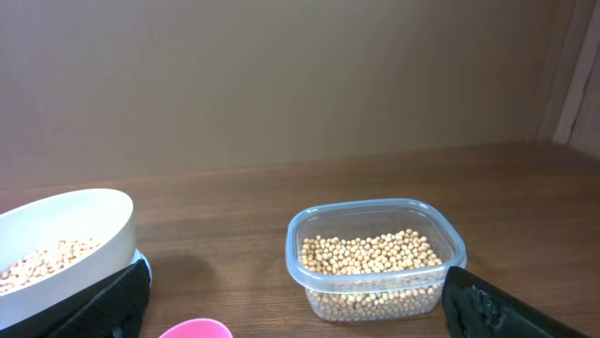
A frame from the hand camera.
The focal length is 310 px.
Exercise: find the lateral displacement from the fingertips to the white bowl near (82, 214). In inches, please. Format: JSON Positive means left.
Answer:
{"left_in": 10}
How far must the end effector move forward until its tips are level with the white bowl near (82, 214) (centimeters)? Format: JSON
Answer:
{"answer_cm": 24}
